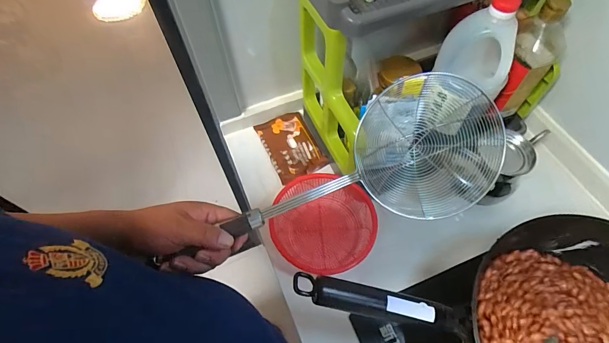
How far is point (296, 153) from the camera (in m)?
0.692
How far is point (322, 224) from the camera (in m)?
0.561
